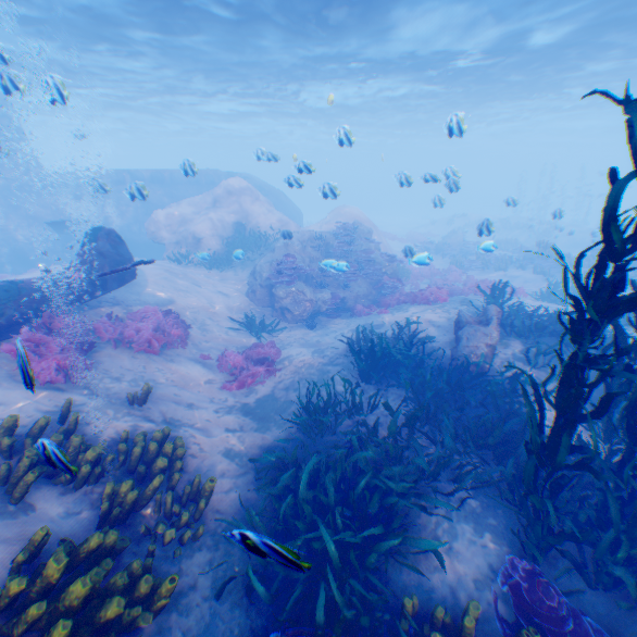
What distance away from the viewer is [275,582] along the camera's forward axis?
503cm

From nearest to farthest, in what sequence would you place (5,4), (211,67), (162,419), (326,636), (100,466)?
1. (326,636)
2. (100,466)
3. (162,419)
4. (5,4)
5. (211,67)

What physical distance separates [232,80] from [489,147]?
66.4m

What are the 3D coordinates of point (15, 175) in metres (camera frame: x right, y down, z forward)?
(-18.34, -8.68, 20.26)

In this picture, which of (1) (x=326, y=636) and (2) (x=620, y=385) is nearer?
(1) (x=326, y=636)

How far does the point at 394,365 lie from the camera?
9948 mm

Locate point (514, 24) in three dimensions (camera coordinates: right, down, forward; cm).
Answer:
(940, -1413, 1663)

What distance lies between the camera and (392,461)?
6.57 metres

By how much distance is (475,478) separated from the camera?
6154mm

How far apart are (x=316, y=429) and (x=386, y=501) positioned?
217 cm

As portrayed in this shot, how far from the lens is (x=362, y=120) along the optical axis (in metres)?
41.0

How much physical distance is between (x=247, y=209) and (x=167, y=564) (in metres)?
19.7

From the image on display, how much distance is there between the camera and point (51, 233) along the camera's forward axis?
21.0m

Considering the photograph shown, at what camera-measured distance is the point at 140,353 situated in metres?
9.58

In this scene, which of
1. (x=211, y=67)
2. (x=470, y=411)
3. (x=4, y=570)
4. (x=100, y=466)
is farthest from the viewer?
(x=211, y=67)

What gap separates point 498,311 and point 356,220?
40.4 ft

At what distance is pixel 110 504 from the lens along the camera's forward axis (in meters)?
4.79

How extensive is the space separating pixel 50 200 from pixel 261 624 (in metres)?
25.9

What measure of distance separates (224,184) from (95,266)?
1378 centimetres

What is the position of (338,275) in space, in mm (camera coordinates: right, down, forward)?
(951, -2096, 16755)

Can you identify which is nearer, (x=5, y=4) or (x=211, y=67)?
(x=5, y=4)

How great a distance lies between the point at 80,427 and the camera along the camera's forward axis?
6123mm

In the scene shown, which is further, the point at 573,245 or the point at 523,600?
the point at 573,245
